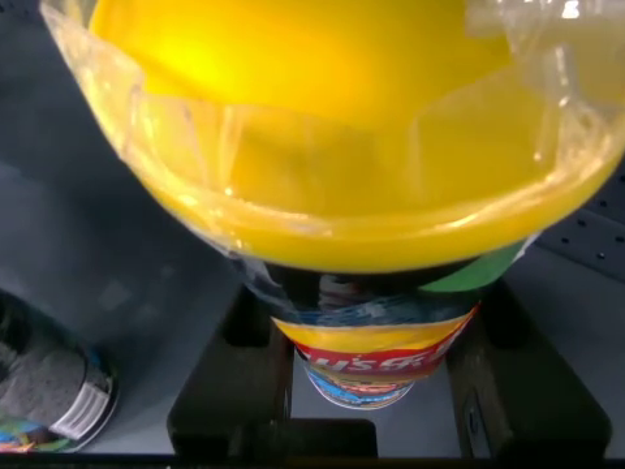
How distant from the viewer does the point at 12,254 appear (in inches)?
12.49

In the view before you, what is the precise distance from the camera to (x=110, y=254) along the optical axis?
0.313 metres

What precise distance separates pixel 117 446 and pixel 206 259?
0.124 meters

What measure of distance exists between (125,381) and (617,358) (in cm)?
30.0

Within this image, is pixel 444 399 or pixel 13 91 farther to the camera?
pixel 13 91

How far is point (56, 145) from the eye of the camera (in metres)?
0.380

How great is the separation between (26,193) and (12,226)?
0.032 meters

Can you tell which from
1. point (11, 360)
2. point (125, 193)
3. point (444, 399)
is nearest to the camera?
point (11, 360)

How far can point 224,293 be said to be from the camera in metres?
0.289

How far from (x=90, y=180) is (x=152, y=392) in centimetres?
19.2

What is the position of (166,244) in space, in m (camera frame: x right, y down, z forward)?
(-0.107, 0.007, 0.316)

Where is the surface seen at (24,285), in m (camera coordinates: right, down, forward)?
(-0.199, 0.036, 0.302)

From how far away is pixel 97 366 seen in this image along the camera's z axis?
245 millimetres

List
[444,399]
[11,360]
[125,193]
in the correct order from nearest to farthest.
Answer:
1. [11,360]
2. [444,399]
3. [125,193]

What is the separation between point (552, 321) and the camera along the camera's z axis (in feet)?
0.879

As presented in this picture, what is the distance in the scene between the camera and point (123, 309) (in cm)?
28.9

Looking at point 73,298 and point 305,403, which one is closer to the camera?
point 305,403

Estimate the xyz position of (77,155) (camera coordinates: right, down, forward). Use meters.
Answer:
(-0.201, -0.067, 0.371)

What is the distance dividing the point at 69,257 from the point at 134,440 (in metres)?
0.147

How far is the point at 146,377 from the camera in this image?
0.260 m

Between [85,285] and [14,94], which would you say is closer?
[85,285]

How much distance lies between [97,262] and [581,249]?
33.6 cm

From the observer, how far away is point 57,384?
0.213 metres
